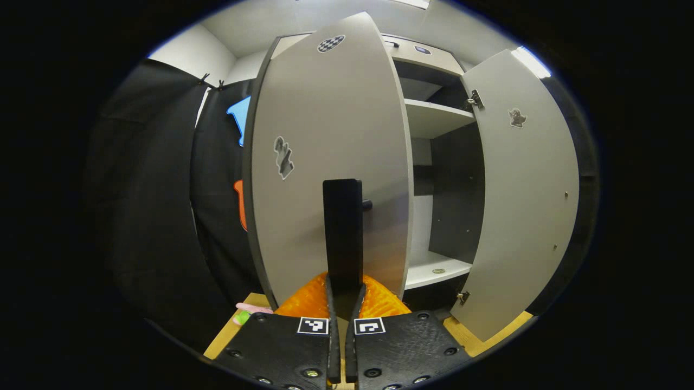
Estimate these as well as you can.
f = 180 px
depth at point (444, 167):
46cm
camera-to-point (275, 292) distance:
23cm
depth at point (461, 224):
38cm
